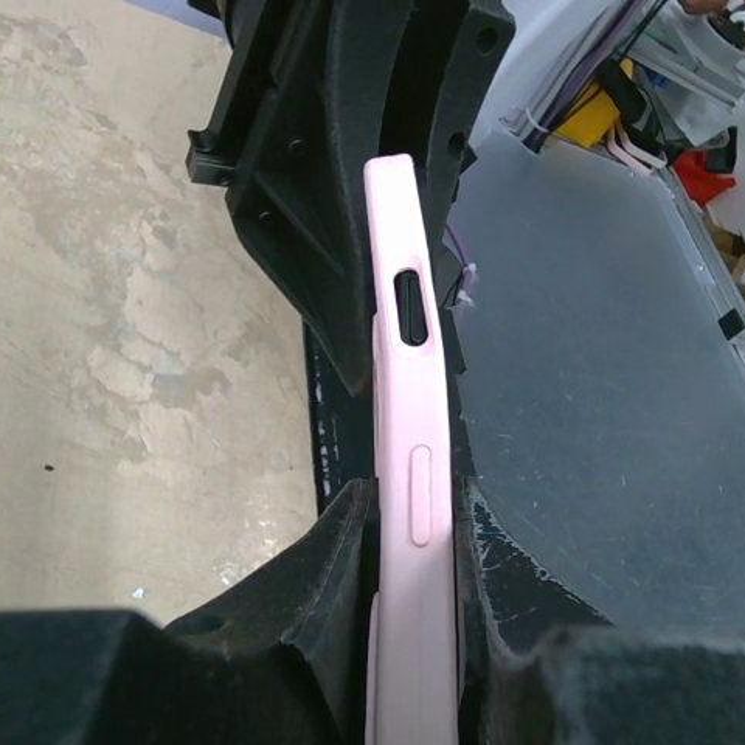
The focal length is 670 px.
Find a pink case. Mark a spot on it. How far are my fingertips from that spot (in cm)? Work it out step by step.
Where the fingertips would meet: at (420, 492), depth ≈ 14.8 cm
Pink case: at (410, 660), depth ≈ 9.9 cm
Ahead = object depth - fingertip depth = 9.9 - 14.8 = -4.9 cm
Right of the fingertips ≈ 0.1 cm
Down from the fingertips ≈ 1.7 cm
Straight-line distance = √(ahead² + right² + down²) = √((-4.9)² + 0.1² + 1.7²) = 5.2 cm
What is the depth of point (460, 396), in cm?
50.0
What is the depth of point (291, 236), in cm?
22.8
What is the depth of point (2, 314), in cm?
37.0
